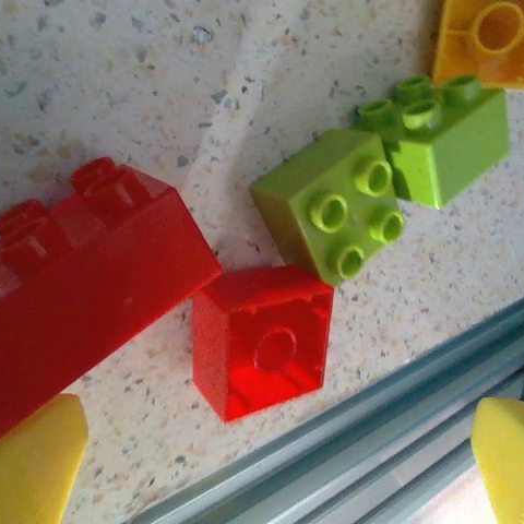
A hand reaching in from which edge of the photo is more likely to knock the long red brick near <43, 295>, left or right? left
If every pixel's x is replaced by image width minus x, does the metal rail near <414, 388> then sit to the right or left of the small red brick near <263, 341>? left
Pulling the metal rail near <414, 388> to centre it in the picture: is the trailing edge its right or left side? right
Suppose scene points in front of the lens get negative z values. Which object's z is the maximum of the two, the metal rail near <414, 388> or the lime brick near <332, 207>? the lime brick
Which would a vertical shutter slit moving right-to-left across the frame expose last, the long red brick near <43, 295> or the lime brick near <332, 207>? the long red brick
